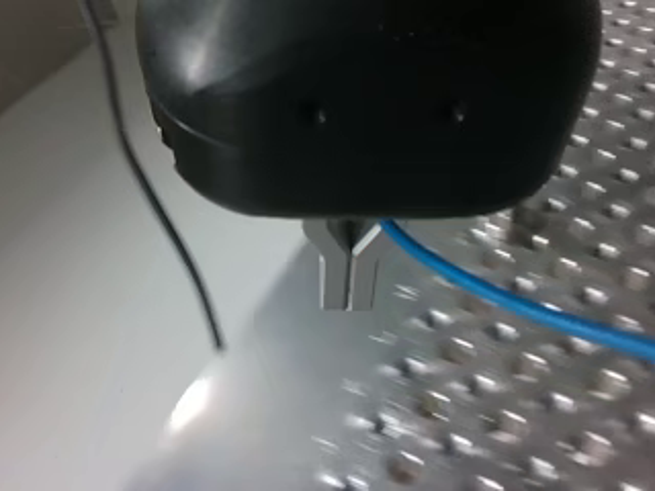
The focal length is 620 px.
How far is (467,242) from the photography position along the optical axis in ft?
0.715

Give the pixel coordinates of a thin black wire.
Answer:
(158, 205)

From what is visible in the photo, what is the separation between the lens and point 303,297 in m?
0.216

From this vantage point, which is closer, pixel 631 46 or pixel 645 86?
pixel 645 86

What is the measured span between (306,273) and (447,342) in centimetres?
6.0

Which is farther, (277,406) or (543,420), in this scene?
(277,406)

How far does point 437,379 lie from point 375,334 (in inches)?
1.03

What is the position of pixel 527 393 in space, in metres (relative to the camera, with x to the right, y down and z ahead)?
(0.053, 0.040, 0.169)

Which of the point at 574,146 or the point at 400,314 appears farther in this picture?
the point at 574,146

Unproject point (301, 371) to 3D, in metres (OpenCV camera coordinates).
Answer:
(-0.008, 0.039, 0.191)

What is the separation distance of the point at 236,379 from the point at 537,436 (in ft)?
0.293

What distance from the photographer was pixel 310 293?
0.709 ft

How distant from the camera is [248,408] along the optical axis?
0.185 metres

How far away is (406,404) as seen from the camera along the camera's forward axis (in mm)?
174

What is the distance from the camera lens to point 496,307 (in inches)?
7.58

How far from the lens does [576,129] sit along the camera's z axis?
251 millimetres

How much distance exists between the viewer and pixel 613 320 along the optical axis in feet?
0.589

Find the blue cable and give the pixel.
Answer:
(525, 307)

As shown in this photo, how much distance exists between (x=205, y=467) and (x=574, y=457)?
9.7 centimetres
